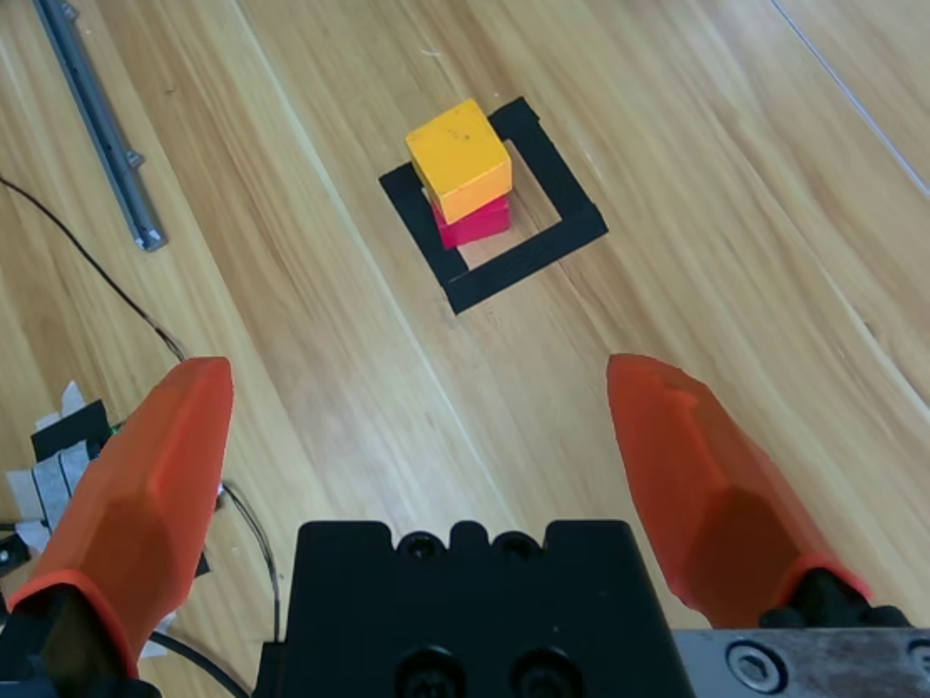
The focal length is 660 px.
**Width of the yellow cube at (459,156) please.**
0.042 meters.

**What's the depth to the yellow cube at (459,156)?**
0.324 meters.

